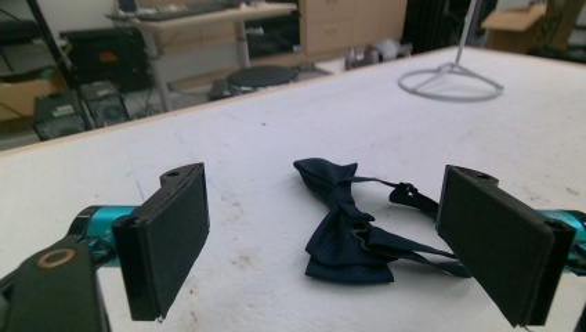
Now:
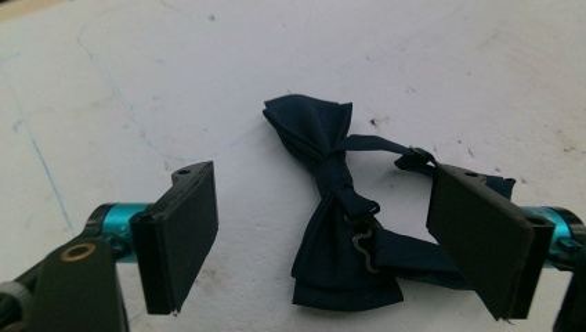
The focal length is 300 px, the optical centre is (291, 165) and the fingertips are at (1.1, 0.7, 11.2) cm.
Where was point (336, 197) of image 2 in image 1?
[341, 207]
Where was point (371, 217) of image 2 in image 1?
[367, 222]
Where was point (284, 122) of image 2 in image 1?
[307, 167]
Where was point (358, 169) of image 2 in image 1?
[362, 203]
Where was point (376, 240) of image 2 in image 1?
[370, 233]
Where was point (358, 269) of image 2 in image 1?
[356, 251]
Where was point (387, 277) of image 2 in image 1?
[380, 260]
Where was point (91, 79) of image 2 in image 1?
[180, 152]
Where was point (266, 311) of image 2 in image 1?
[283, 284]
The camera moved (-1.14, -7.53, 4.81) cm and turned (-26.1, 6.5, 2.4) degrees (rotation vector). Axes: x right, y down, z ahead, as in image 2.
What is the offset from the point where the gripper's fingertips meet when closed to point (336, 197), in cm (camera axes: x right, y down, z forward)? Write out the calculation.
In image 1: (341, 207)
Lens distortion: small
Without the rotation = (341, 207) rotated by (26.1, -6.5, -2.4) degrees = (306, 65)
Disparity in y = 65 − 197 = -132 px
Pixels from centre = 65 − 165 = -100 px
Depth = (focal length × move down − pixels from centre × move ahead) / disparity = (300 × (-7.53) − (-100) × 4.81) / (-132) = (-2259 − (-481)) / (-132) = -1778 / (-132) = 13.5 cm
Right of the camera = (x − centre x) × depth / focal length = (336 − 291) × 13.5 / 300 = 2.0 cm
Down from the camera = (y − centre y) × depth / focal length = (197 − 165) × 13.5 / 300 = 1.4 cm
From the fingertips = (right, down, depth) − fingertips = (2.0, 1.4, 13.5) − (1.1, 0.7, 11.2) = (0.9, 0.7, 2.3) cm
If I closed now, would that point be between the fingertips? no
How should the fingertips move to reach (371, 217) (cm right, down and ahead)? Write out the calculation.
In image 1: (367, 222)
Lens distortion: small
Without the rotation = (367, 222) rotated by (26.1, -6.5, -2.4) degrees = (332, 80)
Disparity in y = 80 − 217 = -137 px
Pixels from centre = 80 − 165 = -85 px
Depth = (focal length × move down − pixels from centre × move ahead) / disparity = (300 × (-7.53) − (-85) × 4.81) / (-137) = (-2259 − (-408.85)) / (-137) = -1850.15 / (-137) = 13.5 cm
Right of the camera = (x − centre x) × depth / focal length = (371 − 291) × 13.5 / 300 = 3.6 cm
Down from the camera = (y − centre y) × depth / focal length = (217 − 165) × 13.5 / 300 = 2.3 cm
From the fingertips = (right, down, depth) − fingertips = (3.6, 2.3, 13.5) − (1.1, 0.7, 11.2) = (2.5, 1.6, 2.3) cm
If I closed now, would that point be between the fingertips? no
